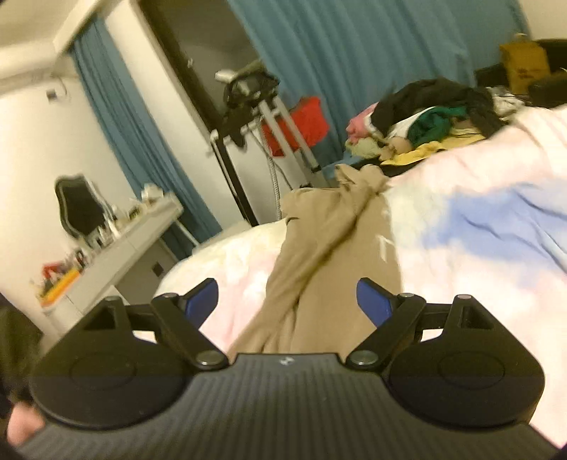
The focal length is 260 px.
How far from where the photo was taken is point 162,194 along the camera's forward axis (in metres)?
1.707

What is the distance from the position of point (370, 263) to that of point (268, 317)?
0.177 meters

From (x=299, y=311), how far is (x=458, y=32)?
156.9 centimetres

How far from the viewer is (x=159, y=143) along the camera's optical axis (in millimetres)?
1617

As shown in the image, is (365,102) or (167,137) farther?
(167,137)

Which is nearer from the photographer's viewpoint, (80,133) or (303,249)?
(303,249)

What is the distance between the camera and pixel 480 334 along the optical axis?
0.052 meters

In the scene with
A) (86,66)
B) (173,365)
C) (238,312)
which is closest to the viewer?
(173,365)

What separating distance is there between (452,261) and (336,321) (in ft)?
0.590

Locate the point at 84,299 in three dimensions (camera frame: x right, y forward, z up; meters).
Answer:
(-0.903, 0.876, -0.365)

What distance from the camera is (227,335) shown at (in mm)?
408

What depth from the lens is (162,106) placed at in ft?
5.071

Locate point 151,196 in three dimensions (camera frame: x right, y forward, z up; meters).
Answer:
(-0.938, 1.657, 0.150)

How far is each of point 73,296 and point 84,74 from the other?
1.689 metres

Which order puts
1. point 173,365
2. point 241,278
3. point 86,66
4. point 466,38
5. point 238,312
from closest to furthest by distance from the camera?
point 173,365 → point 238,312 → point 241,278 → point 466,38 → point 86,66

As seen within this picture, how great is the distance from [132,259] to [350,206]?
122.9 centimetres

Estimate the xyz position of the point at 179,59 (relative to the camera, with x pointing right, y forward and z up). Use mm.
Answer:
(-751, 1482, 1106)

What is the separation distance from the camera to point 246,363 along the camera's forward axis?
5.4cm

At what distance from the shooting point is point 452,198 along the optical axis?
1.327 ft

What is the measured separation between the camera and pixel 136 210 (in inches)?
62.94

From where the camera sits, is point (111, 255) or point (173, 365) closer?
point (173, 365)

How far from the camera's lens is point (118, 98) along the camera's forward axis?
58.14 inches

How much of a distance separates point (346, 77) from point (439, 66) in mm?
530
